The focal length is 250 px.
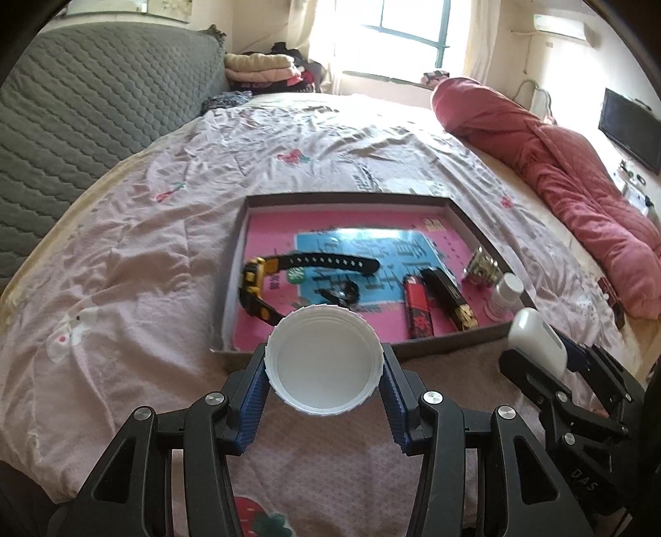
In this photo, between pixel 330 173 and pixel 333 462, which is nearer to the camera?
pixel 333 462

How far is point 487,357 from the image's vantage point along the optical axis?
20.3cm

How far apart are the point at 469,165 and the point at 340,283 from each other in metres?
0.574

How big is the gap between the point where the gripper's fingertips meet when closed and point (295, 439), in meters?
0.079

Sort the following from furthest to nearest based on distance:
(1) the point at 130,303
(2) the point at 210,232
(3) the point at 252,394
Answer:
(2) the point at 210,232 > (1) the point at 130,303 > (3) the point at 252,394

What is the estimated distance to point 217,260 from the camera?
26.1 centimetres

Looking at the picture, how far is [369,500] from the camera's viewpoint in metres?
0.126

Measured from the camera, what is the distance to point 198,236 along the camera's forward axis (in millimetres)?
289

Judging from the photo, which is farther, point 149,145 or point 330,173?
point 149,145

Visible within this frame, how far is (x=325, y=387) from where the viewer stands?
0.313ft

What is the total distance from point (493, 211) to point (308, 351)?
0.463 meters

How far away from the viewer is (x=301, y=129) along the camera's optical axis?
1.983 feet

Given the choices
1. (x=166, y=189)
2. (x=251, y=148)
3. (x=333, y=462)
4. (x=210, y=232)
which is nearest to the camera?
(x=333, y=462)

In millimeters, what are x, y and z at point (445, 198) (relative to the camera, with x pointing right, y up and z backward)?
(182, 130, -345)

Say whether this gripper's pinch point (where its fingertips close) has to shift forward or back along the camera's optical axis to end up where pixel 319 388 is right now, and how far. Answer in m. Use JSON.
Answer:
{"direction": "back", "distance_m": 0.035}

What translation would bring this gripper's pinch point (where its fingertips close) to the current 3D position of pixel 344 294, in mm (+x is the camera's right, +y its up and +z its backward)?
(17, 25, -100)

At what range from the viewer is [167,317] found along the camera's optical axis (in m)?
0.205

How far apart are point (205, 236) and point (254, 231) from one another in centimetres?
6.2

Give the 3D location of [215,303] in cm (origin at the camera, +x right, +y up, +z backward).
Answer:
(-8.8, -1.6, -18.9)

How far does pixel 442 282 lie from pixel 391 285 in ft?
0.169

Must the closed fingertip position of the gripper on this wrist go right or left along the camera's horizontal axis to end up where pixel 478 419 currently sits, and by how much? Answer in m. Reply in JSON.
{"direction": "right", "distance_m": 0.051}

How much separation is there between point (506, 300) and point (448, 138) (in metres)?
0.810

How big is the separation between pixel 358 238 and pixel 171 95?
3.490 feet

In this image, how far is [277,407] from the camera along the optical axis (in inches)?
6.50

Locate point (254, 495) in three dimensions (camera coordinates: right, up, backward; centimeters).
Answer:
(-4.8, -14.0, -12.0)

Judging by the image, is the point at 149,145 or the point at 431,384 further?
the point at 149,145

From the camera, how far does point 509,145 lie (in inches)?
26.65
